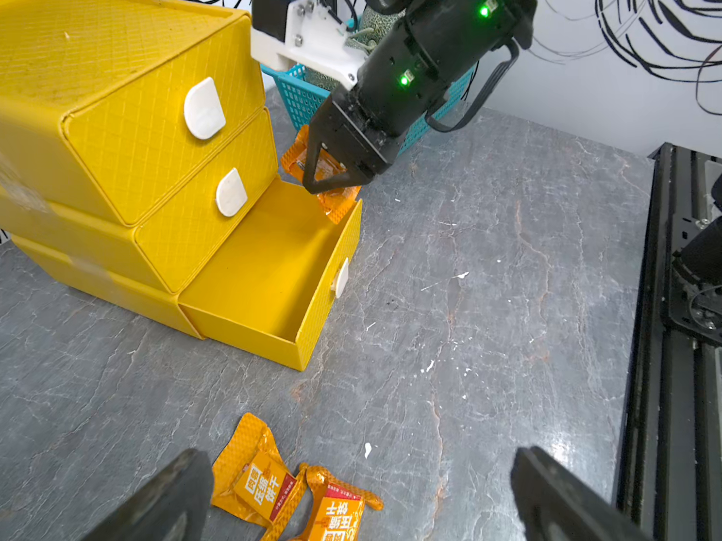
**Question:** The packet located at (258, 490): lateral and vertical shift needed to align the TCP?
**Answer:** 3.1 inches left / 6.4 inches down

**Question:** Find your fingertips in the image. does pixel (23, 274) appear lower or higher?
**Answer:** Higher

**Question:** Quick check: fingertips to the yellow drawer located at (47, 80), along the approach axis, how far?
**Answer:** Approx. 6.5 inches

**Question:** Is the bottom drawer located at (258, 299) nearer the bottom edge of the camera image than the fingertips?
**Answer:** No

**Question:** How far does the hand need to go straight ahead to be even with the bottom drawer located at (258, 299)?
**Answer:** Approx. 10.1 inches

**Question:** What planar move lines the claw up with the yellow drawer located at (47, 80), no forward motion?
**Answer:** 7.5 inches left / 3.9 inches up

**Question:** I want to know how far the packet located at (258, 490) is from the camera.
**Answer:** Approx. 9.9 inches

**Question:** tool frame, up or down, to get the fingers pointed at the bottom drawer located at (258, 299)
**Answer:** Down

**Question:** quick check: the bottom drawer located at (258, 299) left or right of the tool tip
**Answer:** Left

